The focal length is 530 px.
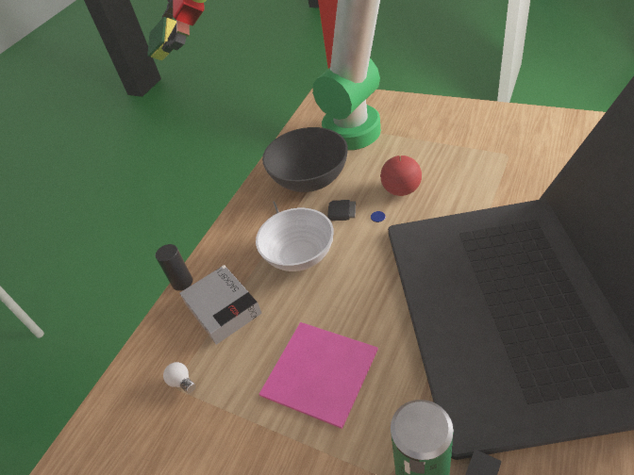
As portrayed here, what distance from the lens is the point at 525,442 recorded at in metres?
0.545

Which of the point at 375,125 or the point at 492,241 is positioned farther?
the point at 375,125

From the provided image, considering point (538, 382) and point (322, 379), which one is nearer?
point (538, 382)

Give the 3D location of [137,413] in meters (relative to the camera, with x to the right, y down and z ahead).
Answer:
(-0.218, 0.214, 0.651)

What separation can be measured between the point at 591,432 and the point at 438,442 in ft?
0.696

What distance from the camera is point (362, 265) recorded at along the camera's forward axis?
2.483ft

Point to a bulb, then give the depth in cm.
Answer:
[178,377], 64.8 cm

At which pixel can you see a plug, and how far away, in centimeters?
(342, 210), 82.6 centimeters

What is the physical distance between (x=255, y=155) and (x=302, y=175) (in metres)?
1.706

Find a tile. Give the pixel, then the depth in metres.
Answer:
[320, 374], 0.643 metres

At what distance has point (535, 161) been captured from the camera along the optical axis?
2.796ft

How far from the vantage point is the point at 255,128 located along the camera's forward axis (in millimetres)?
2727

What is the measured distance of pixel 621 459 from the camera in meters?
0.531

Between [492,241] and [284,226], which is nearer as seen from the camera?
[492,241]

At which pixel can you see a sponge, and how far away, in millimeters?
[159,38], 1101 millimeters

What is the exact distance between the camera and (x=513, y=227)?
746 millimetres

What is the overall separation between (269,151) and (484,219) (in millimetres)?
367

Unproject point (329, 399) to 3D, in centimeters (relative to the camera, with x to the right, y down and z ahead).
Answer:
(1.5, 18.9, 61.9)

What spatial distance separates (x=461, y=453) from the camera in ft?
1.795

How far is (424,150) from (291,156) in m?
0.231

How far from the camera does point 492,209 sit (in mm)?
777
